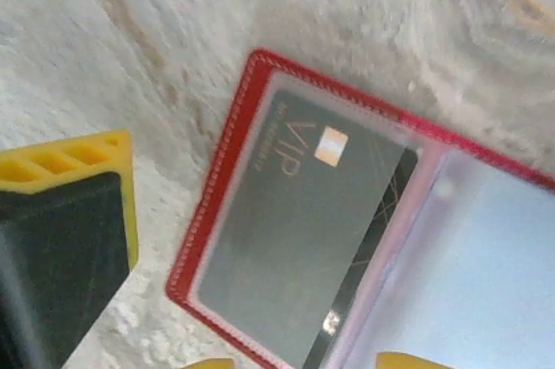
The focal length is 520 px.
The true width of the black credit card @ (322, 181) is 56 mm.
From where the picture was taken, the card holder is about 176 mm away.
